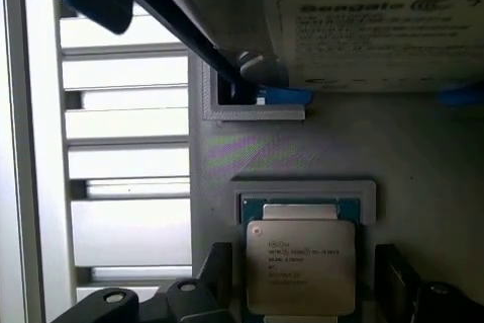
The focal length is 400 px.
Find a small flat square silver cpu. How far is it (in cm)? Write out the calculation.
Pixel: (300, 267)
Edge pixels: (246, 267), (356, 267)
Span in pixels = 356 − 246 = 110 px
Real span ≈ 4.2 cm
Depth = focal length × real span / span in pixels = 400 × 4.2 / 110 = 15.3 cm
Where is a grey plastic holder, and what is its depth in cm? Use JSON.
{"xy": [367, 198], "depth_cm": 15.2}
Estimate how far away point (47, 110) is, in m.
0.17
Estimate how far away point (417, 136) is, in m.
0.16
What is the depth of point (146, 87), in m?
0.17
